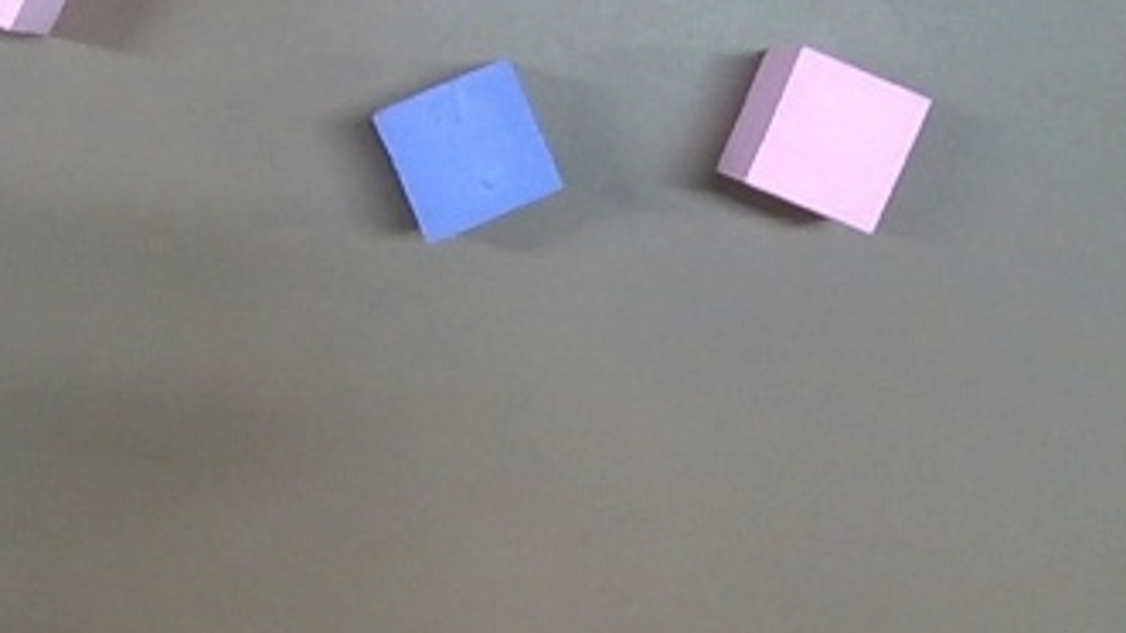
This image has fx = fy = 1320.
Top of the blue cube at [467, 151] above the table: 60 mm
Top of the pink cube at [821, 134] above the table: 62 mm
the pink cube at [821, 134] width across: 70 mm
